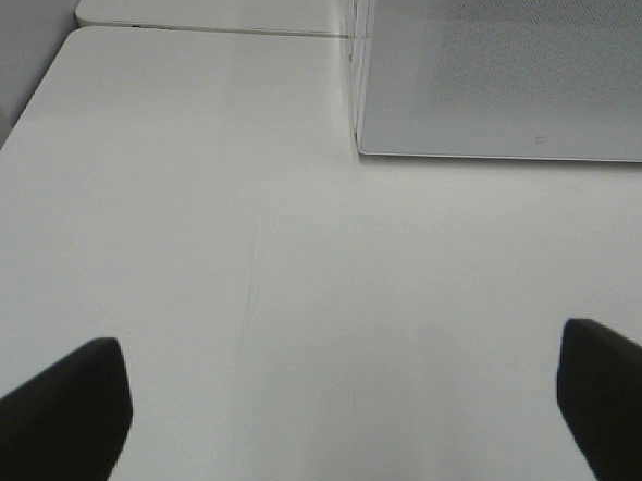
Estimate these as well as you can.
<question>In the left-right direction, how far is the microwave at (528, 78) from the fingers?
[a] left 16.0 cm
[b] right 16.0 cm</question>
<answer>b</answer>
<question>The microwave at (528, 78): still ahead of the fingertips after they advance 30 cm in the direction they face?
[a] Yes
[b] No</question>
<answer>a</answer>
